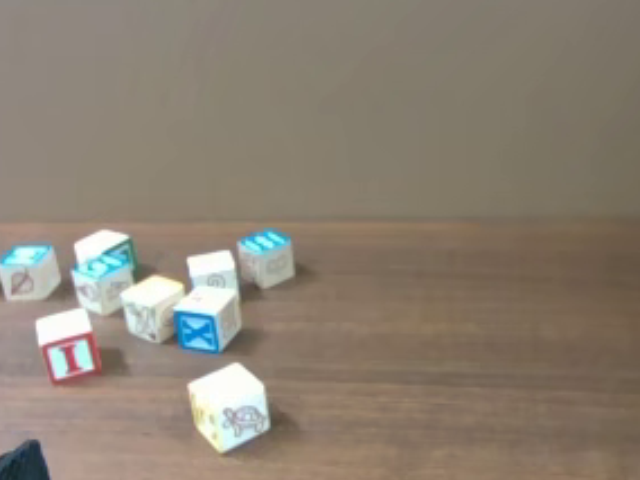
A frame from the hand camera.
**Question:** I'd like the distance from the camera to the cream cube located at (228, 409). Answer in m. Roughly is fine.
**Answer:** Estimated at 0.38m.

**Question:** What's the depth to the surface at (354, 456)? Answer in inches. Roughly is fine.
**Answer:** The surface at (354, 456) sits about 15in away.

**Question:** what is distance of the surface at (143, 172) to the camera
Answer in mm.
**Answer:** Close to 666mm.

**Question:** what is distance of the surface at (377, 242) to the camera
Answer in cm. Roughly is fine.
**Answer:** 60cm.

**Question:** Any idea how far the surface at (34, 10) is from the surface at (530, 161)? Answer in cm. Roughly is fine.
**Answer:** About 43cm.

